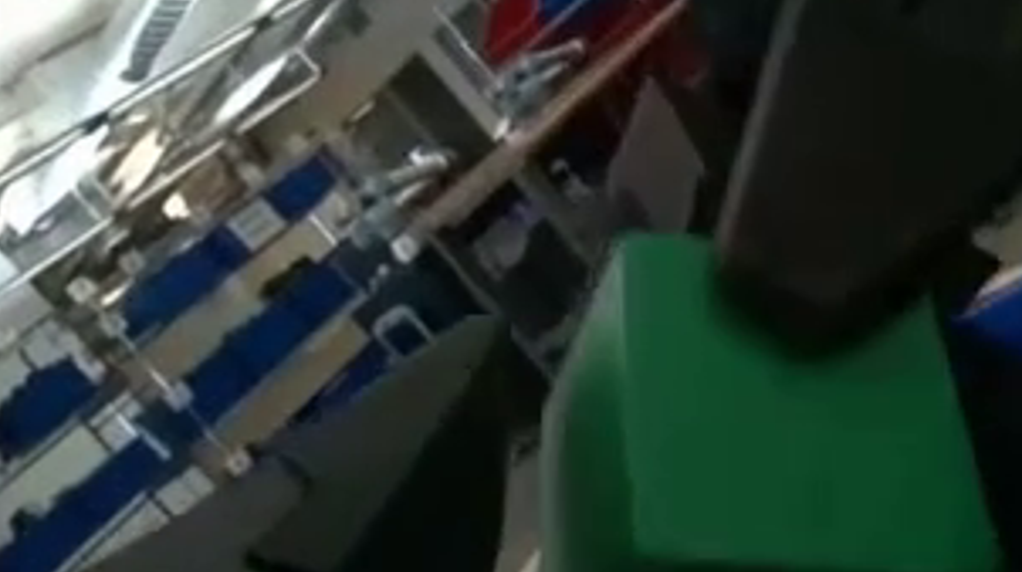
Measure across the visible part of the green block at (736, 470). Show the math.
True size ~ 3.8 cm
Opposite edges: (545, 466), (975, 476)
Apparent size = sqrt((975 - 545)**2 + (476 - 466)**2) = 430 px
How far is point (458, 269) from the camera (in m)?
3.722
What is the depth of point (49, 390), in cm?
473.3
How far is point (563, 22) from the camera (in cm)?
474.3
